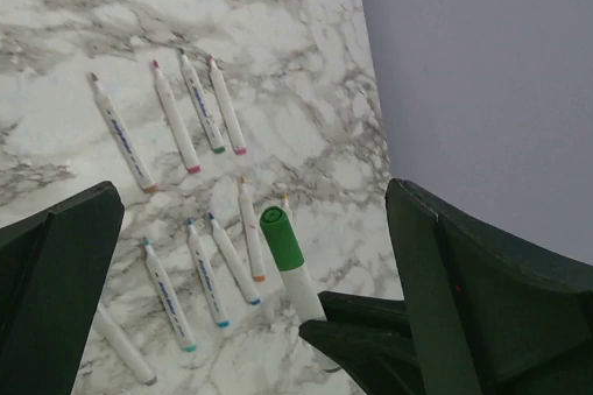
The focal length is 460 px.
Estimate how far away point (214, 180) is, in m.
0.467
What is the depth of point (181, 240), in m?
0.423
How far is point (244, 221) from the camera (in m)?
0.487
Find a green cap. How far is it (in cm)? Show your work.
Location: (276, 226)
Opposite edges: (268, 243), (294, 233)
Apparent size = √((294 − 268)² + (243 − 233)²) = 28 px
Real size ≈ 1.2 cm
Distance = focal length × real size / apparent size = 460 × 1.2 / 28 = 19.7 cm
